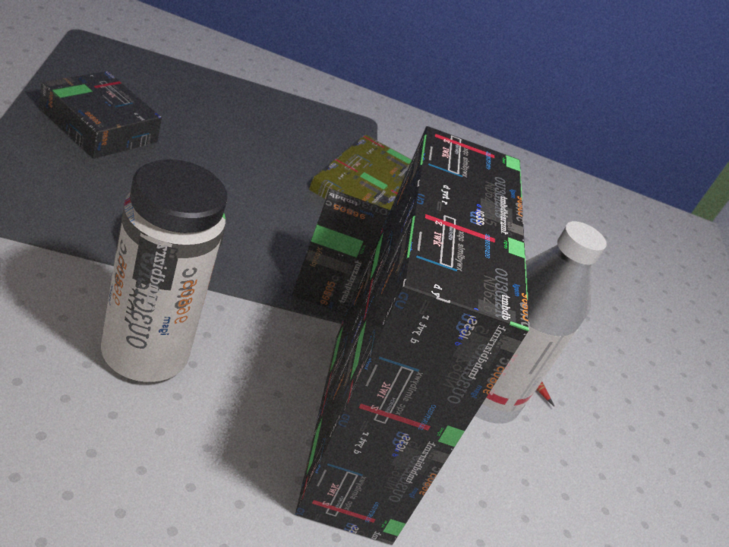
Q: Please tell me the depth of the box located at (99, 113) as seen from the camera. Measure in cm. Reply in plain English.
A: 70.8 centimeters.
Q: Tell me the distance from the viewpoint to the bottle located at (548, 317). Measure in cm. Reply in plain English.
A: About 55.2 centimeters from the camera.
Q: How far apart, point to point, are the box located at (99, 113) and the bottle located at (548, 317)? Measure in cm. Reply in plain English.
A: About 43.0 centimeters, straight-line.
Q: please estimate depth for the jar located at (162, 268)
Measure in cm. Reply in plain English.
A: It's about 47.4 centimeters away.
